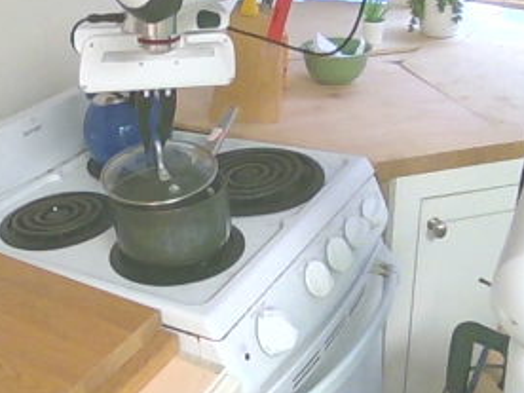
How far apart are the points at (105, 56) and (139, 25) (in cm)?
6.2
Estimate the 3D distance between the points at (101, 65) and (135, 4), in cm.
17.9
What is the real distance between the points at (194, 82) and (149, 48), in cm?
8.0
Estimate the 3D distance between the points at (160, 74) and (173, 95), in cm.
3.8
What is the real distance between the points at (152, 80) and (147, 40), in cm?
5.6
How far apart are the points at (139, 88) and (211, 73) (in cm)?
9.4
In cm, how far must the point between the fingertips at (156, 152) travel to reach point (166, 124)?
4.9
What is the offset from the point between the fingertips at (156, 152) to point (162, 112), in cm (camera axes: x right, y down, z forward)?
0.8, -5.2, -3.7
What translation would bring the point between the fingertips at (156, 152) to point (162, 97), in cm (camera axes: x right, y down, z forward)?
0.8, -7.1, -4.6
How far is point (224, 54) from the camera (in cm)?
95.5
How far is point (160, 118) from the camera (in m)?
0.991
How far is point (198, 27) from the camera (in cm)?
92.0
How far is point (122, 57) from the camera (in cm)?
94.1
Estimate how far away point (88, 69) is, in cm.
93.7
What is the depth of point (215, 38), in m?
0.938
